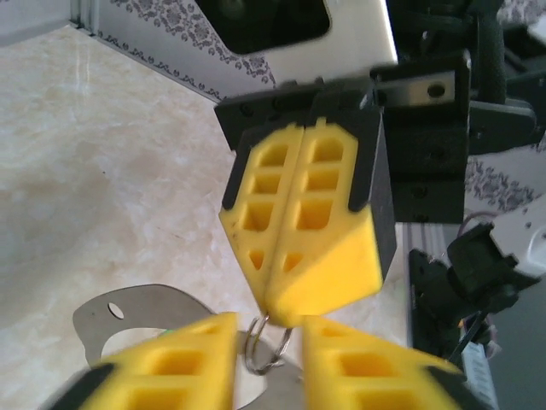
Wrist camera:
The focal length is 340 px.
[request] What's the fingertip-to-target distance if the target is the flat silvery tag at (128,312)? In m, please.
[reply] 0.278 meters in a straight line.
